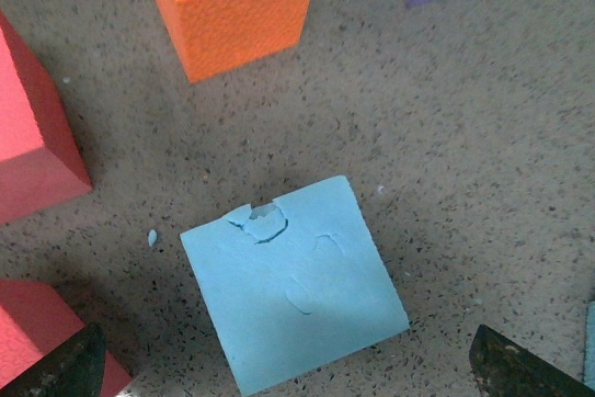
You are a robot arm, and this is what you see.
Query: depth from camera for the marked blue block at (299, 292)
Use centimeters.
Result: In camera coordinates, the marked blue block at (299, 292) has a depth of 14.4 cm.
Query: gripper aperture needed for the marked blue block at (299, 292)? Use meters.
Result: The width of the marked blue block at (299, 292) is 0.059 m.
